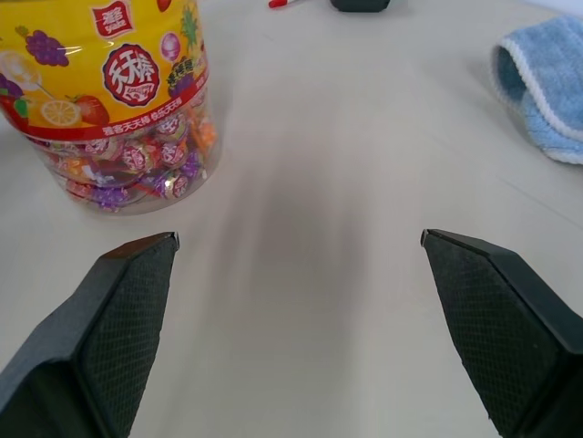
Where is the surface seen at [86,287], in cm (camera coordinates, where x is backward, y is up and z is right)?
(-6.7, -1.3, -3.7)

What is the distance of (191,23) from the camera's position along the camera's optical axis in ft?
0.69

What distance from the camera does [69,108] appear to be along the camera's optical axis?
19.1cm

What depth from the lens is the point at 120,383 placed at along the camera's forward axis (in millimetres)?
66

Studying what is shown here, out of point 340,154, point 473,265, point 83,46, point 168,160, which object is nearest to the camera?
point 473,265

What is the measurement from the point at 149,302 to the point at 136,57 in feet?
0.52

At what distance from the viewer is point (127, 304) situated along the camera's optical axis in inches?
2.76

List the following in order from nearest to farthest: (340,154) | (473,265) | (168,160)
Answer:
1. (473,265)
2. (168,160)
3. (340,154)

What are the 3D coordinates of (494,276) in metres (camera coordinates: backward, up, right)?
(-0.070, -0.011, 0.042)

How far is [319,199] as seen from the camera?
0.28 metres

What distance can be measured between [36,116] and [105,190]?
0.207 feet

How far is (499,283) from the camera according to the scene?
2.71 inches

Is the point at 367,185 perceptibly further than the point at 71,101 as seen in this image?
Yes

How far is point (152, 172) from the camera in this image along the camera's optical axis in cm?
24.8

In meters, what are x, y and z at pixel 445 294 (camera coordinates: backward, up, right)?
(-0.090, -0.019, 0.041)

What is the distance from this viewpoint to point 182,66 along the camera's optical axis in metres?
0.21

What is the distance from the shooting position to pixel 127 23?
17.8cm

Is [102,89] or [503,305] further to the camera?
[102,89]

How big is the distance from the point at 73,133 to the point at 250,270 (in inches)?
5.21

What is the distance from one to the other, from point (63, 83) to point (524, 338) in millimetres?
214

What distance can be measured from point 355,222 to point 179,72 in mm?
153

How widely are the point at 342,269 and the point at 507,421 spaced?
0.563 feet

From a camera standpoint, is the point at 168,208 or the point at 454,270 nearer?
the point at 454,270
